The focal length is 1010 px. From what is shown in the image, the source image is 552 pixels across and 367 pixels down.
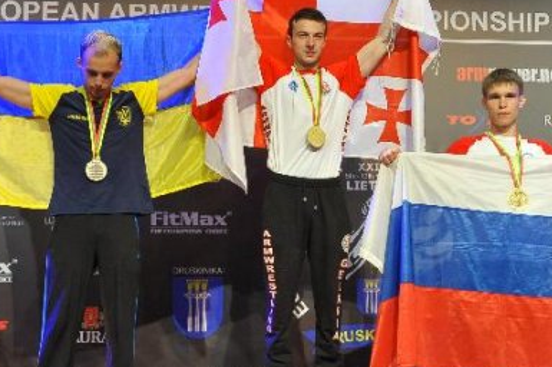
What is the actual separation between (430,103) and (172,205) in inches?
55.4

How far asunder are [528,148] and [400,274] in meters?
0.76

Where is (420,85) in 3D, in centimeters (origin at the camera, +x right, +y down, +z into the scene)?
(64, -43, 446)

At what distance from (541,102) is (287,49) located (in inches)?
60.6

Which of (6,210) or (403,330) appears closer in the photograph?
(403,330)

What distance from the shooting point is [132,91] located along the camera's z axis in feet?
14.0

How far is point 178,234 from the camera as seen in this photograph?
501 cm

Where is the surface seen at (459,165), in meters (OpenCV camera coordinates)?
(0.72, -0.07, 3.98)

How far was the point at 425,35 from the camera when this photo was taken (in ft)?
14.6

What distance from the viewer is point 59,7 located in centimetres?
517

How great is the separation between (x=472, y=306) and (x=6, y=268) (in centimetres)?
233

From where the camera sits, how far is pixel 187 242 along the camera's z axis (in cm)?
501

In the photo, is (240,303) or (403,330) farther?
(240,303)

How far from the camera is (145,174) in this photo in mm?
4038

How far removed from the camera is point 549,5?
5.29 meters

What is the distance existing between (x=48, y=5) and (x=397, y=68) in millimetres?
1854

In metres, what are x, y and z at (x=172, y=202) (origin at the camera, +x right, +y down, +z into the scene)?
(-0.51, 0.10, 5.05)

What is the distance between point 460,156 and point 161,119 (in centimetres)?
146

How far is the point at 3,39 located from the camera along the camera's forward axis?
4775 mm

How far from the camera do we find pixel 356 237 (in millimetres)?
5005

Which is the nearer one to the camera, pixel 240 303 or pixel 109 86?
pixel 109 86
